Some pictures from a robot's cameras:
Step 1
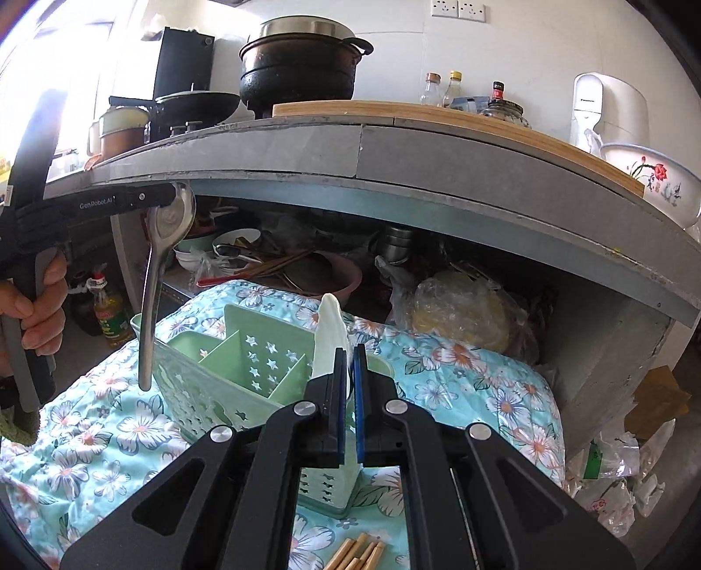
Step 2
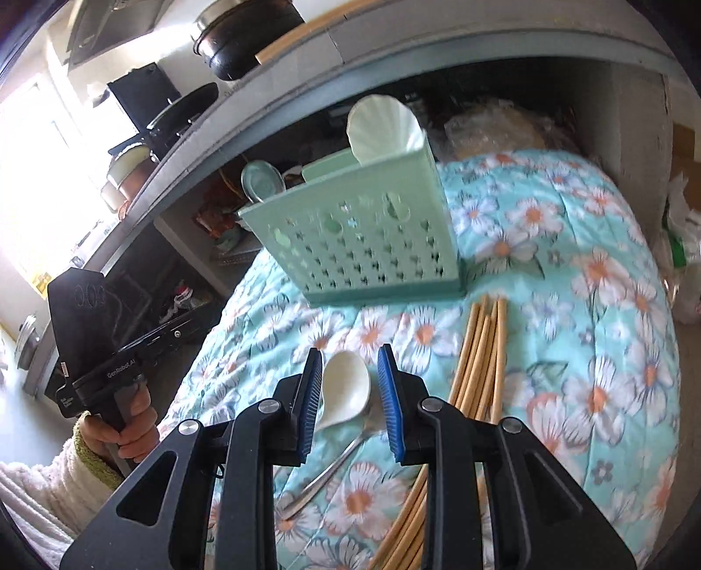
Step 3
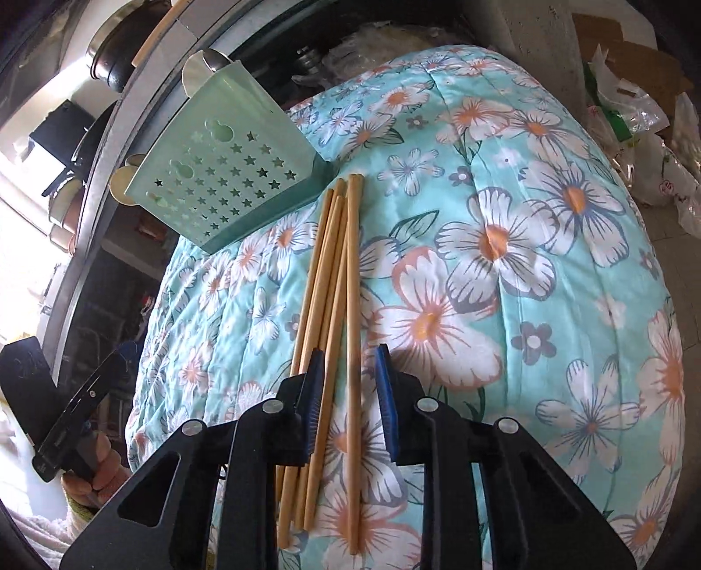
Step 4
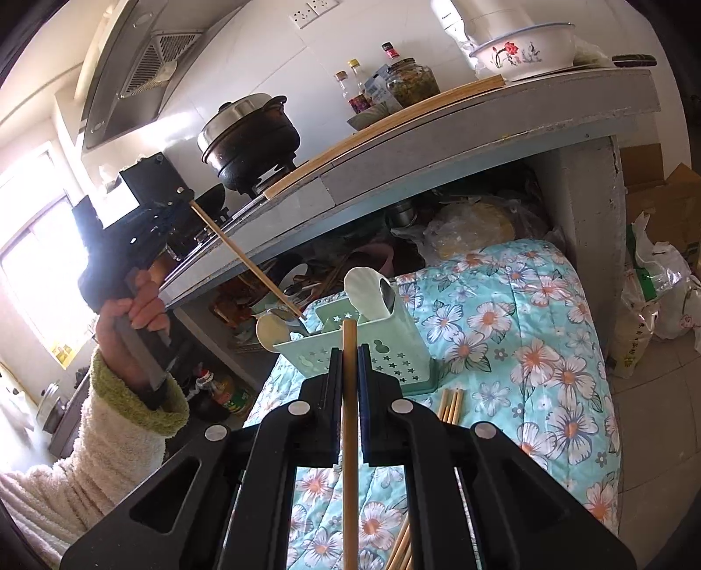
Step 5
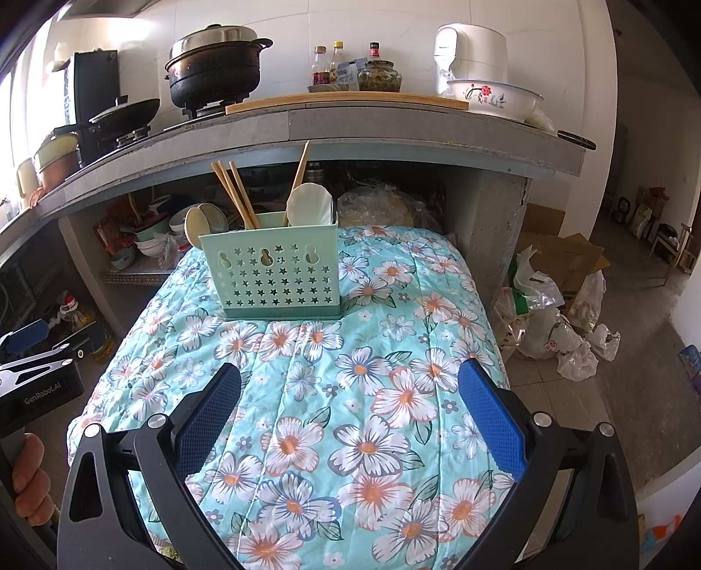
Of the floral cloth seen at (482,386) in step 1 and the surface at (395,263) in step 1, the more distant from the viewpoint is the surface at (395,263) in step 1.
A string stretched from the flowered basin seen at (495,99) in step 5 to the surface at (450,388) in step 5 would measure 512 mm.
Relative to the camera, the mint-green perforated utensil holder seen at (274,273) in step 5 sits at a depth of 347 mm.
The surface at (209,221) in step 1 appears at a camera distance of 1020 mm.
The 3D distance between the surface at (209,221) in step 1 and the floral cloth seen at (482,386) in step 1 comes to 1128 mm.
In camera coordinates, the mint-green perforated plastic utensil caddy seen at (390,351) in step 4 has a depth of 307 mm.
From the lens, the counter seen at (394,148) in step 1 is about 228 mm away.
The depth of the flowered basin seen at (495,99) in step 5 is 362 mm.
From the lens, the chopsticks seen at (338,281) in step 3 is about 161 mm away.
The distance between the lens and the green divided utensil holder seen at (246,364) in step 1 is 208 mm.
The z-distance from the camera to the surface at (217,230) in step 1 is 786 mm.
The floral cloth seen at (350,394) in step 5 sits 287 mm from the camera.
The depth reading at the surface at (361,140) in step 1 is 238 mm.
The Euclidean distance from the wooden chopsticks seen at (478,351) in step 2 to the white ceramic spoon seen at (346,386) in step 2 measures 115 mm.
